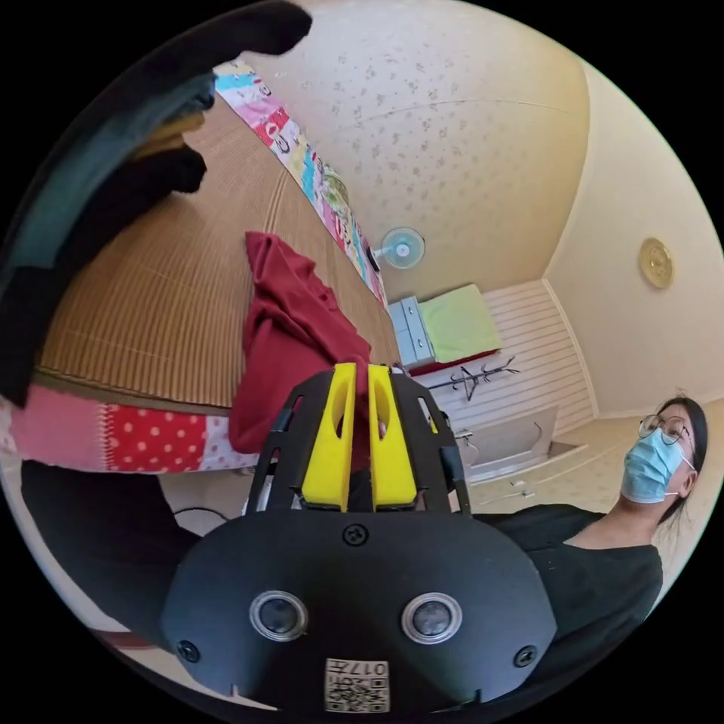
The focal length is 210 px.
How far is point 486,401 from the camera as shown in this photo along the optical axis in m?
2.632

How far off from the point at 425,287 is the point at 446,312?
0.449 meters

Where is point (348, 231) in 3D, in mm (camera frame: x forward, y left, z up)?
(1274, 107, 929)

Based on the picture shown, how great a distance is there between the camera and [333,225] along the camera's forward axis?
1.018m

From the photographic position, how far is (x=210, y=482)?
26.85 inches

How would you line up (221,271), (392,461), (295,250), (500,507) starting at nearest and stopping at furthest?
(392,461) → (221,271) → (295,250) → (500,507)

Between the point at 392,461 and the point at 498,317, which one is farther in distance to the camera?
the point at 498,317

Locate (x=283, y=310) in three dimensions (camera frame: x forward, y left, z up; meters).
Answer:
(0.327, 0.130, 0.094)

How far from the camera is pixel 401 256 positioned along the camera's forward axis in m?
1.724

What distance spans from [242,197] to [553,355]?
365.8 cm

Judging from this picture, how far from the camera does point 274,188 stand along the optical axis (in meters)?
0.467

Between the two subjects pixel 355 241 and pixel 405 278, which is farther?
pixel 405 278

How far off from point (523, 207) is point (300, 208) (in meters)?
2.345

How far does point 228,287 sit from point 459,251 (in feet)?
8.479

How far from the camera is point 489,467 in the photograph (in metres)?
2.413

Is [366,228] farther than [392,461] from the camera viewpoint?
Yes

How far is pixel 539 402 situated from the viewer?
7.630 feet

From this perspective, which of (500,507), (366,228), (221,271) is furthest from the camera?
(366,228)

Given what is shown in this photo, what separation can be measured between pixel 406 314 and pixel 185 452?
2.868 metres

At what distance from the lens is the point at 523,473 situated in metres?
1.517

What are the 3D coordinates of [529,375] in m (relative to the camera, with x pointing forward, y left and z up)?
(2.467, -2.325, -0.101)

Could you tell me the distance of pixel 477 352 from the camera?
2556 millimetres
